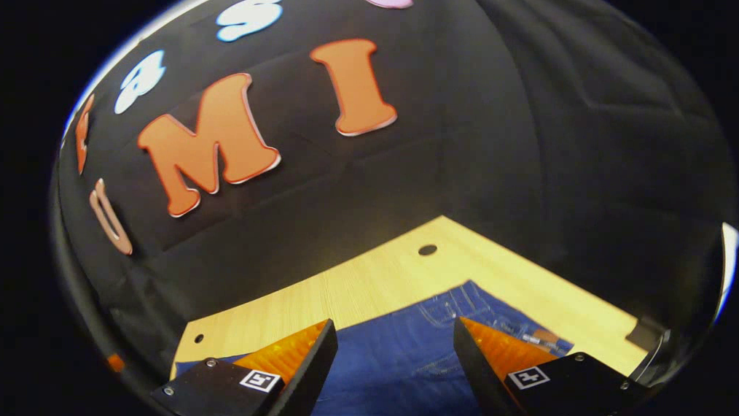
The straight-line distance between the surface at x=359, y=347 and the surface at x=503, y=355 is 36.3 centimeters.
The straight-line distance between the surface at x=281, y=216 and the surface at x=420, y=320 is 44.1 centimeters.
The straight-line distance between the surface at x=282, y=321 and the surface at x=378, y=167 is 53.6 centimeters.
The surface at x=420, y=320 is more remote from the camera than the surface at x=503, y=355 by 30.4 centimeters.
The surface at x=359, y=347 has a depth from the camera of 35.7 centimeters.
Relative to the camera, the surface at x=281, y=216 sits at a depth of 58.9 centimeters.
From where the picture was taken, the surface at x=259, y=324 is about 53.6 centimeters away.
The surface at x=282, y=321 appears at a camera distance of 52.2 centimeters.
